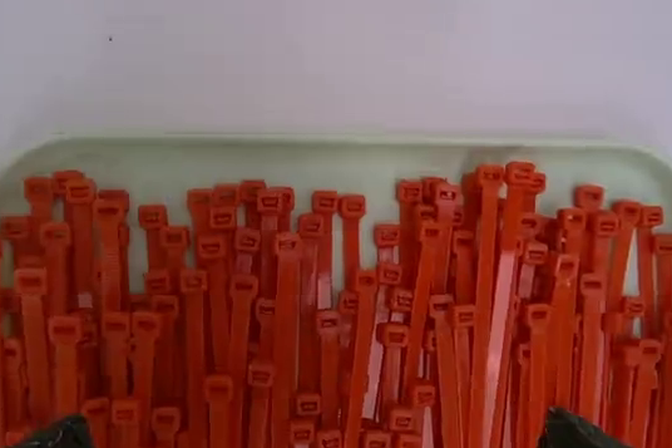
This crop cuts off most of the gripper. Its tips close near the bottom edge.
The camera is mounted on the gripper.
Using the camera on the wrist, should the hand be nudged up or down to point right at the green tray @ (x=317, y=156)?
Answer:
up
